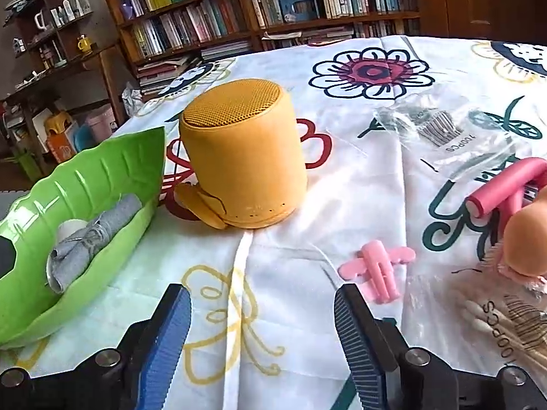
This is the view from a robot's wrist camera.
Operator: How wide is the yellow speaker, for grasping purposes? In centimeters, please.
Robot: 7.2
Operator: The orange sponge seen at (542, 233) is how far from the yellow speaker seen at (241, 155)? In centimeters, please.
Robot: 15.8
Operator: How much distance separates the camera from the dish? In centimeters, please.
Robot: 31.5
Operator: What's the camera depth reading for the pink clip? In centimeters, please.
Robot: 18.0
